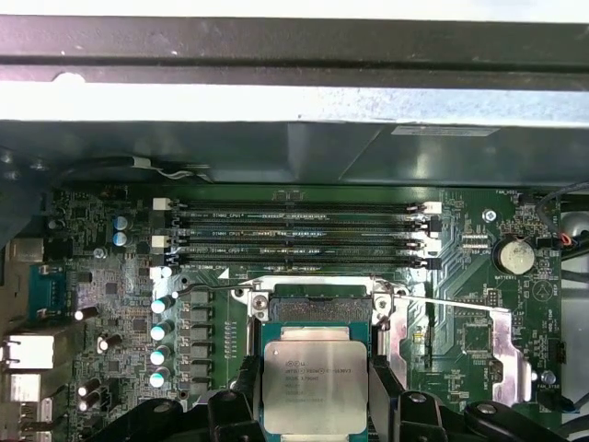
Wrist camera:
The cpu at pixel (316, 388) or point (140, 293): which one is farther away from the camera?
Point (140, 293), I'd say.

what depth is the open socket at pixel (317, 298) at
Roughly 21 cm.

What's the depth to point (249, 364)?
I'd say 15 cm.

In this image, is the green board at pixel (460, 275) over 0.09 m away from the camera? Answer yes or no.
yes

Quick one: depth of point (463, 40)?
6 cm.

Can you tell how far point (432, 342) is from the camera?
I'd estimate 21 cm.

